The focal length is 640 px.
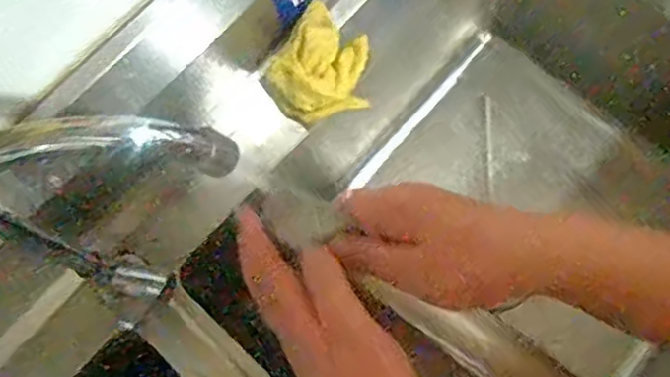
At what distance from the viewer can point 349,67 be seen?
0.597 metres

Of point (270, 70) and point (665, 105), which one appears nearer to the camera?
point (270, 70)

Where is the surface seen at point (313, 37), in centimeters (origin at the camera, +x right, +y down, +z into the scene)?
(-2.0, -13.9, 58.7)

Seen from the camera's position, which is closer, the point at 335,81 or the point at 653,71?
the point at 335,81

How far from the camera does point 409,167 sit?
817mm

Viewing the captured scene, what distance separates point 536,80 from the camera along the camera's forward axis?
2.672ft

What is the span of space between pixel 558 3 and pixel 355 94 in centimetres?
26.6

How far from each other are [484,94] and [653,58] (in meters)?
0.214

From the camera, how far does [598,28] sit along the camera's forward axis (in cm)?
68.2

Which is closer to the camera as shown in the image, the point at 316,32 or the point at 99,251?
the point at 99,251

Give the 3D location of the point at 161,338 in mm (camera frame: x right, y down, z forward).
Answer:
(-145, 125, 548)

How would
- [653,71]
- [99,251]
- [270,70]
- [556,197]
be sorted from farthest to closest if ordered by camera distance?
[556,197], [653,71], [270,70], [99,251]

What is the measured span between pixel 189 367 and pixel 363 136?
39.4 centimetres

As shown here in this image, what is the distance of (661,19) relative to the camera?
0.628 m

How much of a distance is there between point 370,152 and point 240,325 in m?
0.335

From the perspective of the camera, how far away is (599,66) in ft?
2.321

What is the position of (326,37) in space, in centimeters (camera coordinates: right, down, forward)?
(-0.8, -14.2, 60.1)

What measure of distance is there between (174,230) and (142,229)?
26mm

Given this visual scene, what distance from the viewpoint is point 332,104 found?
584mm

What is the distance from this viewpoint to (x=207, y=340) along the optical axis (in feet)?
1.826

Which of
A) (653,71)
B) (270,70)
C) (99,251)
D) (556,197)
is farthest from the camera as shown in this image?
(556,197)

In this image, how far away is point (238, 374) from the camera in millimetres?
559
